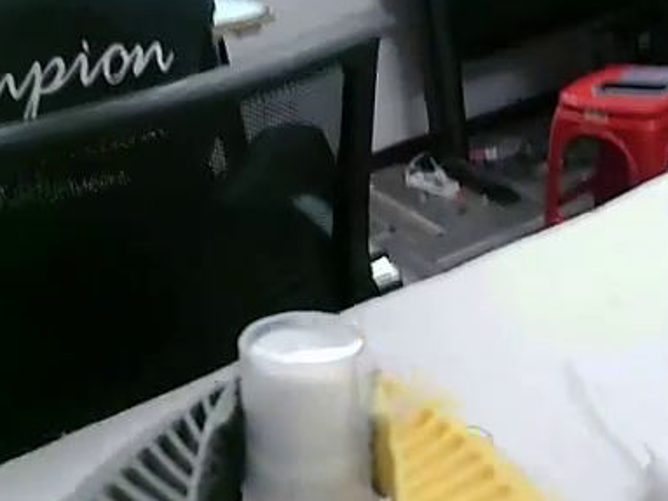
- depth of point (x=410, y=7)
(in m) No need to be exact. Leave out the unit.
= 2.3
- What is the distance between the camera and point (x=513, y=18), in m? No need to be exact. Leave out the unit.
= 2.2
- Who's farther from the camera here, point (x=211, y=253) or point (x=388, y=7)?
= point (x=388, y=7)
